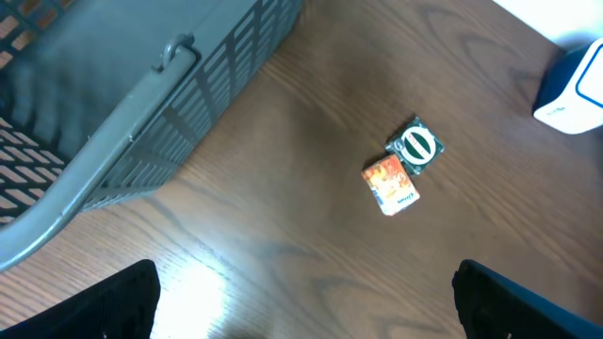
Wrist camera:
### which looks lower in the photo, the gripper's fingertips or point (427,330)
point (427,330)

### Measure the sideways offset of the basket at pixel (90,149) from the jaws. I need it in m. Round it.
left by 0.11

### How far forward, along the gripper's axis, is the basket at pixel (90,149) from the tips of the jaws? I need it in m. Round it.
0.08

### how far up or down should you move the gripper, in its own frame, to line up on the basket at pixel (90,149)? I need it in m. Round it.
up by 0.01

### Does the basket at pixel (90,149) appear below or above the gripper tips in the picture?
above

